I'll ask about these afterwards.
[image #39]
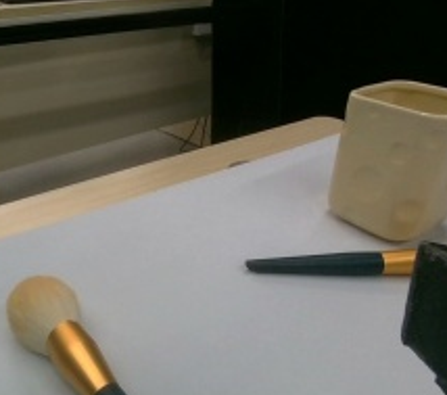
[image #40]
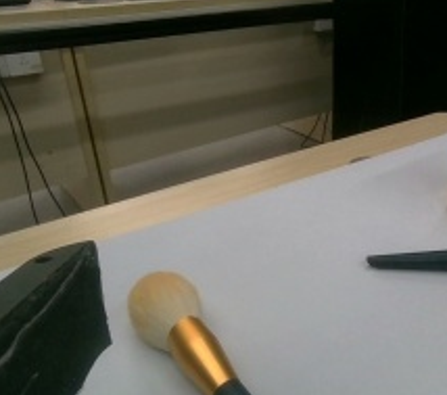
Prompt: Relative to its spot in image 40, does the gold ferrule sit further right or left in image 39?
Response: left

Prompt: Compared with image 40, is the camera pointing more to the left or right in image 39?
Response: right

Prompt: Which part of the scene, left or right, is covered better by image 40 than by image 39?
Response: left

